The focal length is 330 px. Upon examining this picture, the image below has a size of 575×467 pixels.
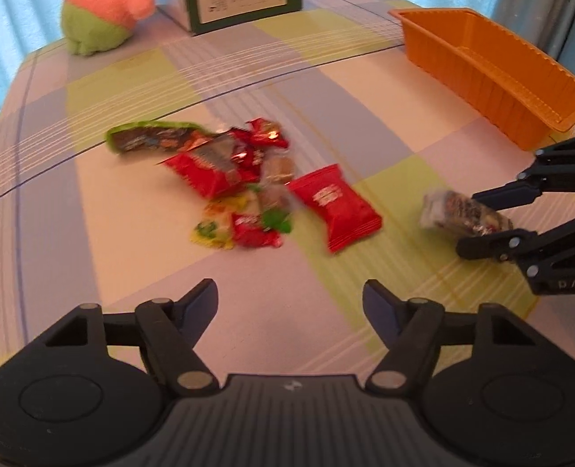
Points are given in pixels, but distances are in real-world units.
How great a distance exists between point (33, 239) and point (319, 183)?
0.256m

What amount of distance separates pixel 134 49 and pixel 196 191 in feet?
1.101

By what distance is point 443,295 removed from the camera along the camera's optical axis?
0.218m

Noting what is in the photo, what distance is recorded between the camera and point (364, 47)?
0.410 m

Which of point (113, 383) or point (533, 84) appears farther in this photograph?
point (533, 84)

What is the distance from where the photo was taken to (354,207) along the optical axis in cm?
23.6

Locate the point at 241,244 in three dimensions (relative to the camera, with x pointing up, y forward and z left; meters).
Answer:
(-0.008, 0.230, 0.032)

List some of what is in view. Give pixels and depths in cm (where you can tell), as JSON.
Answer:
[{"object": "orange tray", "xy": [492, 71]}, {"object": "checked cloth", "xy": [124, 271], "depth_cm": 22.4}]

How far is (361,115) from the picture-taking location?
1.056 ft

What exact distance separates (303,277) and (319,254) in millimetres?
22

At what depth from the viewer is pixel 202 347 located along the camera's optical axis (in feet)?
0.650

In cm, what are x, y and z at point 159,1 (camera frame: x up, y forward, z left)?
(45.6, 50.9, 26.2)

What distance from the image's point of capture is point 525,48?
352mm

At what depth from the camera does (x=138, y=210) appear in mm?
253

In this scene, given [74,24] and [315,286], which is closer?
[315,286]

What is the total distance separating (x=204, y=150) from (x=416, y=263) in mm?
182

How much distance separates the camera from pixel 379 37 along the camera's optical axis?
43.0 centimetres

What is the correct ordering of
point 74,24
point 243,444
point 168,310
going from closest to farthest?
point 243,444 < point 168,310 < point 74,24
